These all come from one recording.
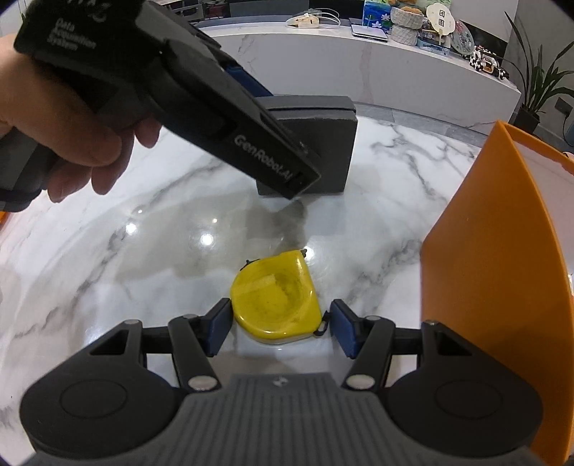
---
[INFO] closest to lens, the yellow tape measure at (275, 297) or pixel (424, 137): the yellow tape measure at (275, 297)
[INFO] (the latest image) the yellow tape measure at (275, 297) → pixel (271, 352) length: 4.6 cm
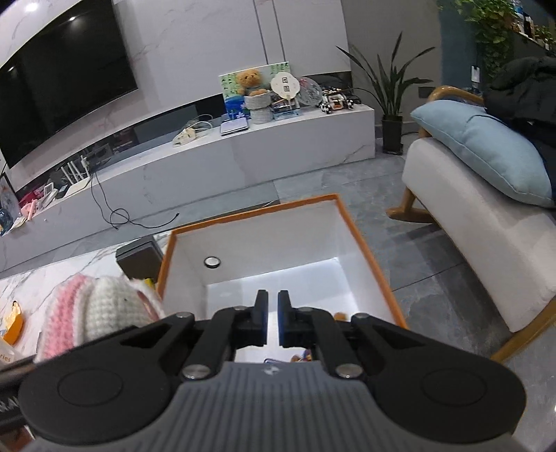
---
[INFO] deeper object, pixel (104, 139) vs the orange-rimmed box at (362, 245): pixel (104, 139)
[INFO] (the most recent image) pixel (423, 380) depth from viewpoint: 4.9 cm
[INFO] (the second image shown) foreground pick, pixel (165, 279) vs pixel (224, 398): pixel (224, 398)
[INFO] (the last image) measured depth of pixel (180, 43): 103.8 cm
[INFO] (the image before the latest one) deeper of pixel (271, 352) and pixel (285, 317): pixel (271, 352)
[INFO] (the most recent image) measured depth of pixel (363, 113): 121.6 cm
